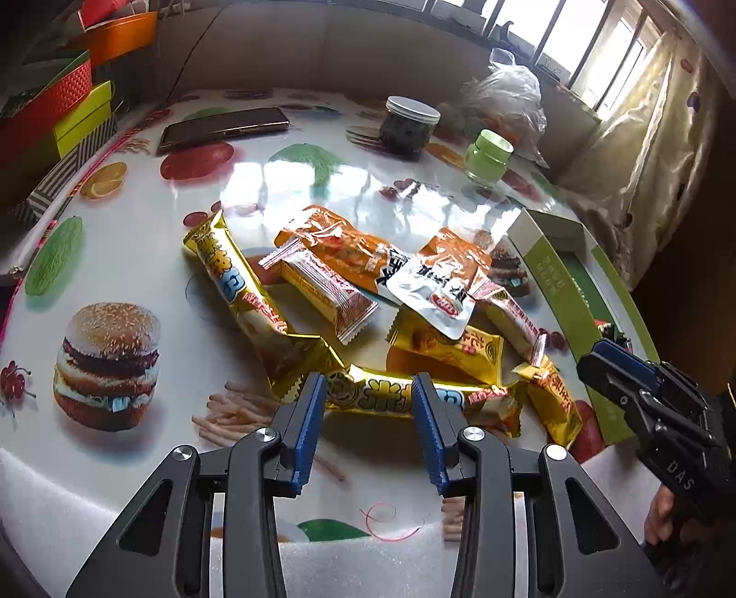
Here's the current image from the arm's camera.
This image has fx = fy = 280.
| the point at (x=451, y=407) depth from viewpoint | 9.3 cm |
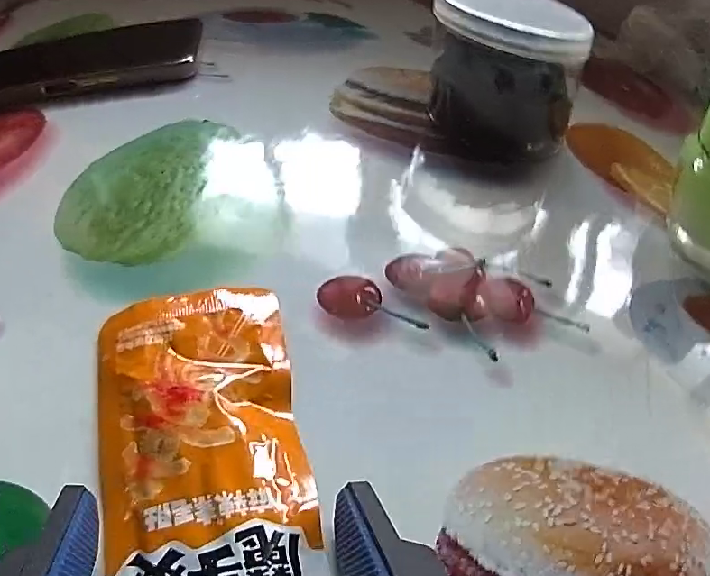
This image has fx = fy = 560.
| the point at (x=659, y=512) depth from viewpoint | 13.1 cm |
